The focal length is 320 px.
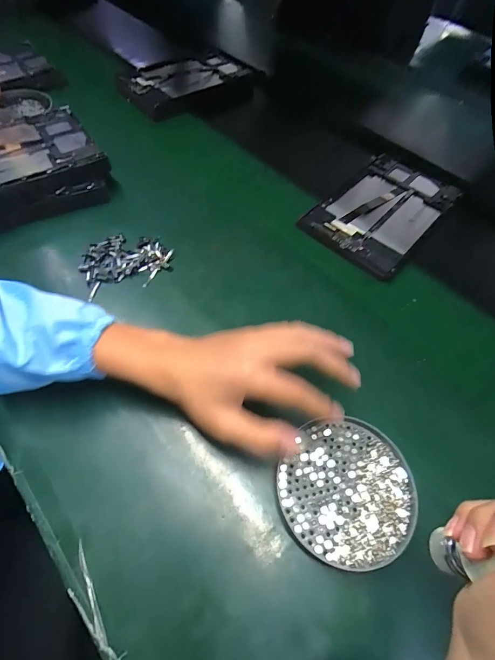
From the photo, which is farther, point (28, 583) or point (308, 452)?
point (28, 583)

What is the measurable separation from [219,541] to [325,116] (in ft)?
4.15

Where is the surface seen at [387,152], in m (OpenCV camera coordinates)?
(0.240, -0.303, 0.553)

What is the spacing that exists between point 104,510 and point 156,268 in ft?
0.87

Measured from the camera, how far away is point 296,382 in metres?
0.26

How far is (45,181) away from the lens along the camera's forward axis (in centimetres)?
41.7

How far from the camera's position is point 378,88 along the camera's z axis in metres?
1.02

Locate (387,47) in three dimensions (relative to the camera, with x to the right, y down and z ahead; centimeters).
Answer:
(39.5, -79.4, 90.9)

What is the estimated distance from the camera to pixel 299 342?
0.26m

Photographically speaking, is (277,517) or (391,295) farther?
(391,295)

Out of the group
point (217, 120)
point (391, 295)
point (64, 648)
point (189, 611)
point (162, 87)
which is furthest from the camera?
point (217, 120)

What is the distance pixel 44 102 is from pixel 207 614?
78.8 cm

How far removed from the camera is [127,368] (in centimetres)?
27.0

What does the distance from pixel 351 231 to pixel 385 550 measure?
0.38 metres

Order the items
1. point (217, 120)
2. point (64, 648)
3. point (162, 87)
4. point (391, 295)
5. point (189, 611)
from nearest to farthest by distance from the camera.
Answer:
point (189, 611), point (64, 648), point (391, 295), point (162, 87), point (217, 120)

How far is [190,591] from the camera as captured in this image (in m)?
0.24

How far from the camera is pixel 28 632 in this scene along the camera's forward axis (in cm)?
29.7

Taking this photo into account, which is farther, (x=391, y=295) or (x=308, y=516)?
(x=391, y=295)

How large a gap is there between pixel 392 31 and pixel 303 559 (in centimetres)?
121.5

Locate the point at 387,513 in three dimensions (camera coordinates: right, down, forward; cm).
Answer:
(11.4, 14.9, 26.3)

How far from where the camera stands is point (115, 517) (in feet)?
0.89

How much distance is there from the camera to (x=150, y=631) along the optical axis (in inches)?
9.04

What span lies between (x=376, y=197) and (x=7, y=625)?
67.0cm
